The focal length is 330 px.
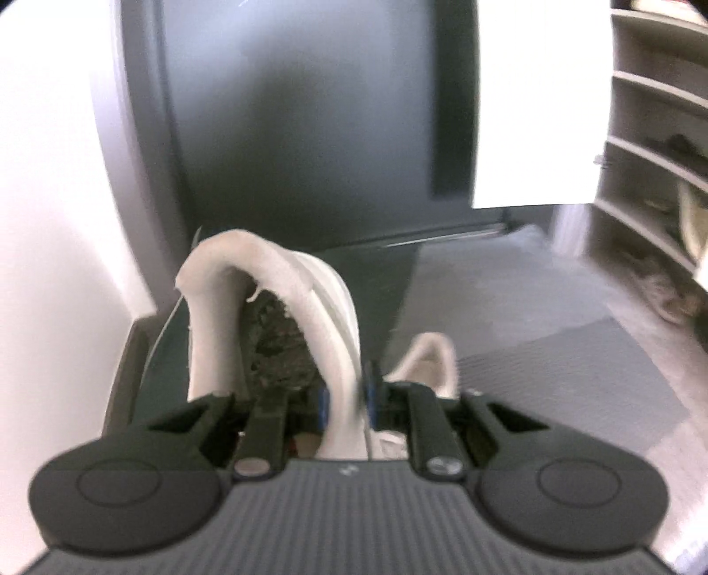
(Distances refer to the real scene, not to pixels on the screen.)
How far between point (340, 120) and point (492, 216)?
50.3 cm

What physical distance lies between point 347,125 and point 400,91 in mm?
149

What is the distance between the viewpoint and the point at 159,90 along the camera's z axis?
1.604ft

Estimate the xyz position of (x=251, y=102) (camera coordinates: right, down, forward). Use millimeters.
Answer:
(-227, -425, 621)

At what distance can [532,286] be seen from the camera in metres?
0.704

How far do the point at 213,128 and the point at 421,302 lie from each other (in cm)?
60.8

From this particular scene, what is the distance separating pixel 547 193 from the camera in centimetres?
66.9

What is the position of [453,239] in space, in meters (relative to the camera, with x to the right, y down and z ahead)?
(0.279, -0.149, 0.879)

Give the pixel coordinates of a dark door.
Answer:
(301, 133)

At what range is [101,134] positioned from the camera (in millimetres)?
416

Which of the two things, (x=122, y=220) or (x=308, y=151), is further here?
(x=308, y=151)

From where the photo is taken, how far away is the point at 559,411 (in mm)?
445

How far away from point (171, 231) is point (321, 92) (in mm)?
437

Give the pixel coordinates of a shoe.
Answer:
[283,319]

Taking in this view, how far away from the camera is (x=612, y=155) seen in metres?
0.612

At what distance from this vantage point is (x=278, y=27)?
0.527 metres

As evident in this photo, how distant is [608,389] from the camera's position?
18.10 inches

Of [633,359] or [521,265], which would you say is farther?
[521,265]
